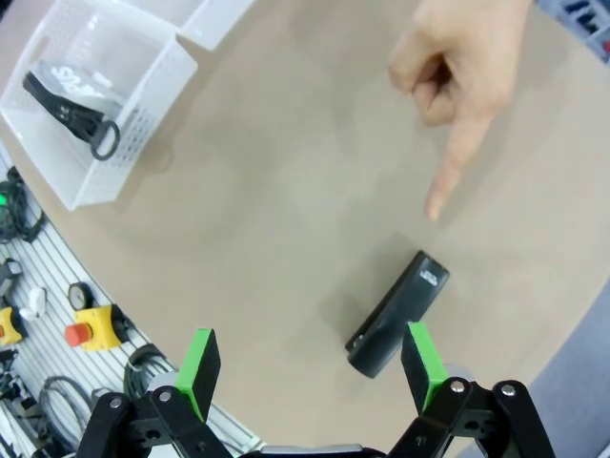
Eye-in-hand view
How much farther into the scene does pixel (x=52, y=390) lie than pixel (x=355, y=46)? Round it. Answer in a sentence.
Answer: Depth difference is 29 cm.
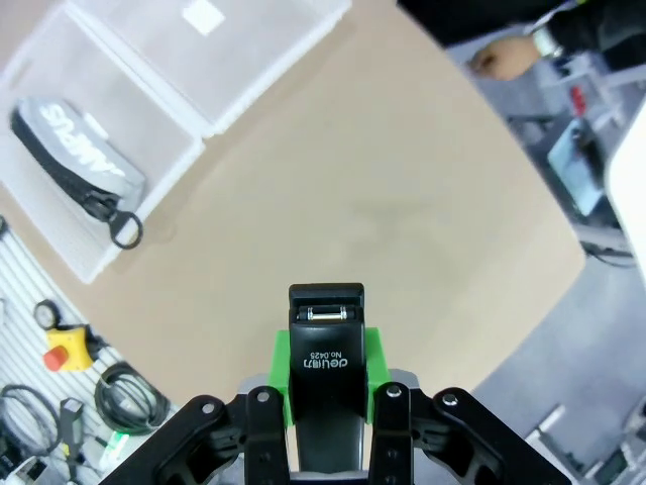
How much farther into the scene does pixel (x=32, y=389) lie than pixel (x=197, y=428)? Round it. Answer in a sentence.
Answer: Depth difference is 50 cm.
